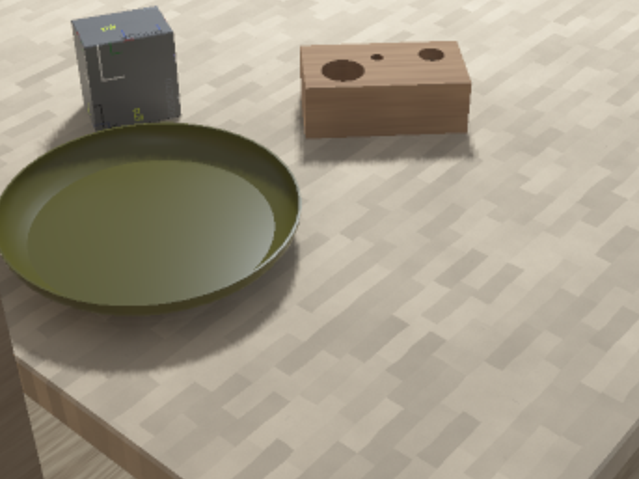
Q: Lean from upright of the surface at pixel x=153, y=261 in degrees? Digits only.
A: 90
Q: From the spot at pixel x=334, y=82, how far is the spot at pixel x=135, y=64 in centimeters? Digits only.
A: 14.4
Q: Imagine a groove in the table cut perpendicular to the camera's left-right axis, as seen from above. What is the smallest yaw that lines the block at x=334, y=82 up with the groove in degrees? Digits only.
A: 86
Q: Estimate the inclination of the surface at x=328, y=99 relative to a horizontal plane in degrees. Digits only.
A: 90
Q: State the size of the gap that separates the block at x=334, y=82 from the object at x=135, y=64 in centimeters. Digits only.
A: 9.2
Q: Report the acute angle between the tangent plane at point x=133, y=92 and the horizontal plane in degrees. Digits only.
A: 90
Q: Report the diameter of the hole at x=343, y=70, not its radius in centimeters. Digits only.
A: 3.2
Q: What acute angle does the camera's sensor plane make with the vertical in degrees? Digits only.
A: 38
